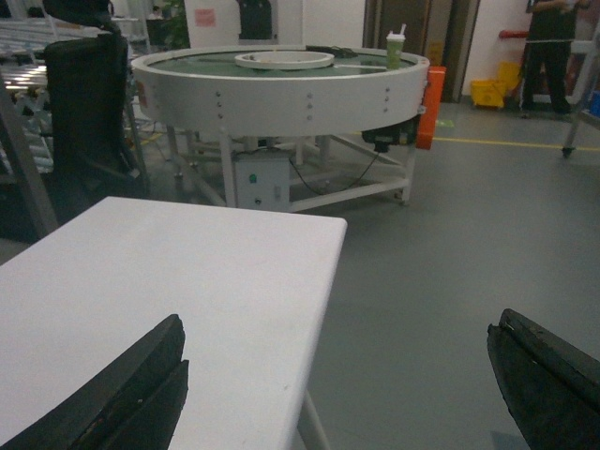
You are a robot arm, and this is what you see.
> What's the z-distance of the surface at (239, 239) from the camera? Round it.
about 25in
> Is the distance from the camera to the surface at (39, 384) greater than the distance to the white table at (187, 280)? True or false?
false
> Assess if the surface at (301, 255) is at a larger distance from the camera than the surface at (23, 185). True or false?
false
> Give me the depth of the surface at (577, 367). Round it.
about 3in
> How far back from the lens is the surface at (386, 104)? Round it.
about 69in
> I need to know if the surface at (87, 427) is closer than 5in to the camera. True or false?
true
